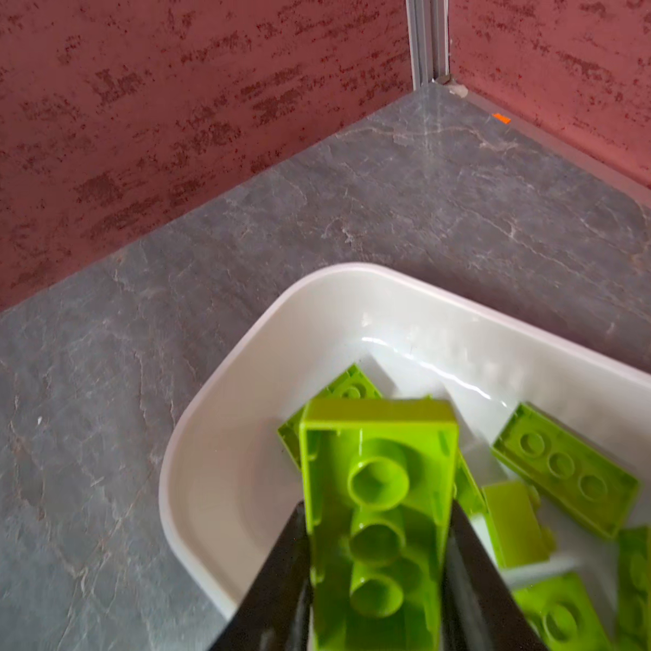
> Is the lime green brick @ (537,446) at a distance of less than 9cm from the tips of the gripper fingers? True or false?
false
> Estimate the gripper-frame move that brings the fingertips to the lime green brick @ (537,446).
9.2cm to the right; 5.9cm down; 8.3cm forward
